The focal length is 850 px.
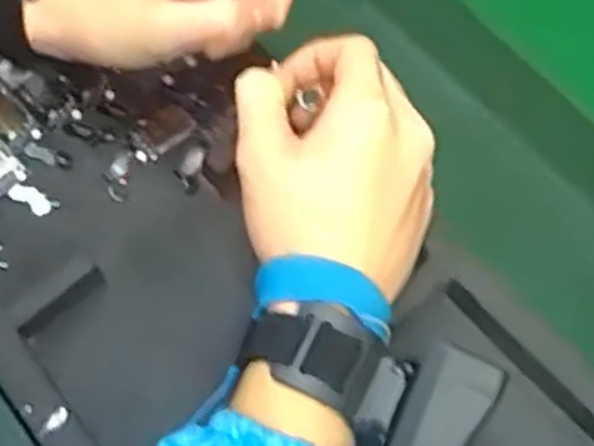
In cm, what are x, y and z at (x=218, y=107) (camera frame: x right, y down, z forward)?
(-4.4, -6.5, 47.2)

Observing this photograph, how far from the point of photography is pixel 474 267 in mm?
421

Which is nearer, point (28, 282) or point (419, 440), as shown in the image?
point (419, 440)

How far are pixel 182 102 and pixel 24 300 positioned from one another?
142 millimetres

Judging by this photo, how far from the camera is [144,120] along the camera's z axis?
18.52 inches

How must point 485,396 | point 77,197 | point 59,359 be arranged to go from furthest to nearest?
point 77,197 → point 59,359 → point 485,396

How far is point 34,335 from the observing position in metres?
0.400

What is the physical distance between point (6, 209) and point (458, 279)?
0.237 m

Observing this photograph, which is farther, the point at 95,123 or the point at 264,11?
the point at 95,123

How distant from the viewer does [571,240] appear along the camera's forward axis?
1.551ft

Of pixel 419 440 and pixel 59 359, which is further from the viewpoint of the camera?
pixel 59 359

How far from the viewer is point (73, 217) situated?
1.456ft

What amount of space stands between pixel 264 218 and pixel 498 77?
208 mm

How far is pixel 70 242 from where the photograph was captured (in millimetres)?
432

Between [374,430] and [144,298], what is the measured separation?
134mm

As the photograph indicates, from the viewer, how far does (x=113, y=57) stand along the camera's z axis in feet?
1.339

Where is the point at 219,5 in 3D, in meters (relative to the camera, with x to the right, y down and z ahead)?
(-0.036, -0.102, 0.394)

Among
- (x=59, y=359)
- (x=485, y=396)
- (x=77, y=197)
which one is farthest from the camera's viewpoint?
(x=77, y=197)

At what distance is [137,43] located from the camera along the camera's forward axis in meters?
0.400

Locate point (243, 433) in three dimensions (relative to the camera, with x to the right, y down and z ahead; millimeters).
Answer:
(-21, 80, 327)

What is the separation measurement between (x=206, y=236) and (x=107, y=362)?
8.4 centimetres

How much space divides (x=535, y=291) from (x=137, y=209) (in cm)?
21.4

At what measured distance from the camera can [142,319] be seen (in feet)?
1.356
